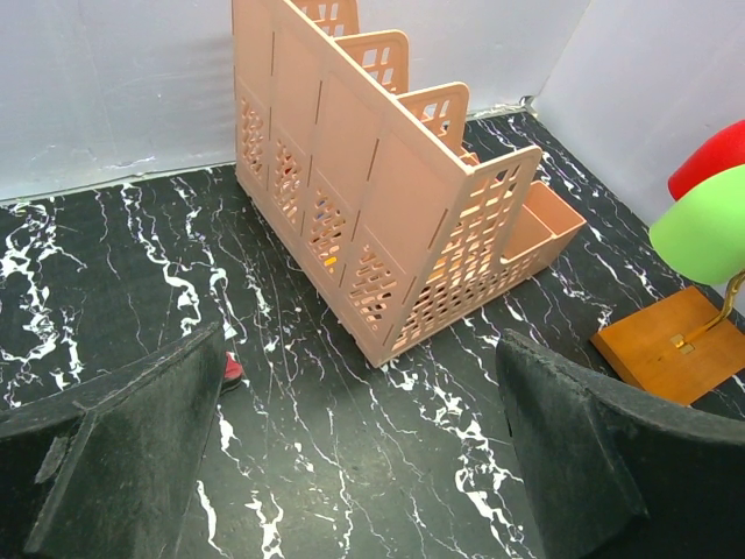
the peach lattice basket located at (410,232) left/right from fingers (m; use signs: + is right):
0.036
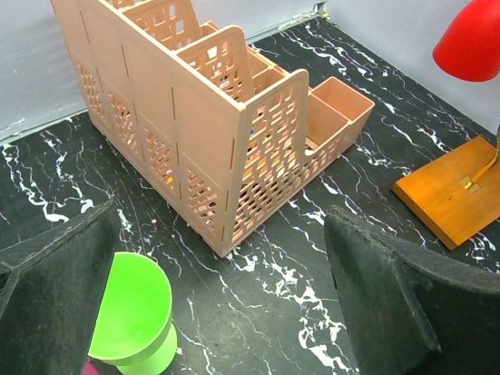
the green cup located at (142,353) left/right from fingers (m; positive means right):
-0.059
